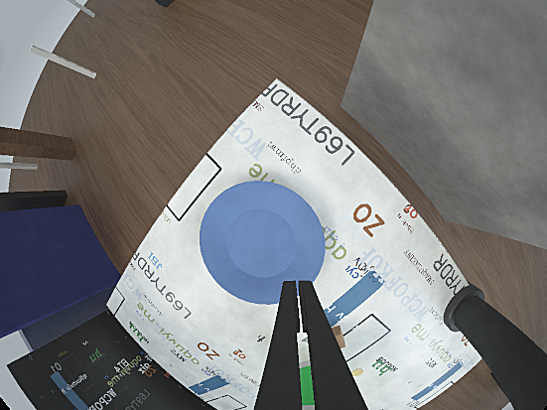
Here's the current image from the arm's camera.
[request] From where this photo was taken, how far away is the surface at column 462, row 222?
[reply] The surface at column 462, row 222 lies at roughly 26.8 in from the camera.
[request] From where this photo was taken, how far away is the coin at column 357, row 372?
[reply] The coin at column 357, row 372 lies at roughly 11.5 in from the camera.
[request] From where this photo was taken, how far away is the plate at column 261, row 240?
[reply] The plate at column 261, row 240 lies at roughly 11.7 in from the camera.
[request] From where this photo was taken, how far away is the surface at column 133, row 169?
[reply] The surface at column 133, row 169 lies at roughly 43.9 in from the camera.
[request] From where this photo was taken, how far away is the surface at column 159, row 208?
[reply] The surface at column 159, row 208 lies at roughly 43.2 in from the camera.
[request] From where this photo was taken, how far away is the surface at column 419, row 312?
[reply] The surface at column 419, row 312 lies at roughly 10.5 in from the camera.
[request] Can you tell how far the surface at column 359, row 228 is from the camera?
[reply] The scene depth at the surface at column 359, row 228 is 10.8 in.
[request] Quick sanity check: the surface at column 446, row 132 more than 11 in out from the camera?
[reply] yes
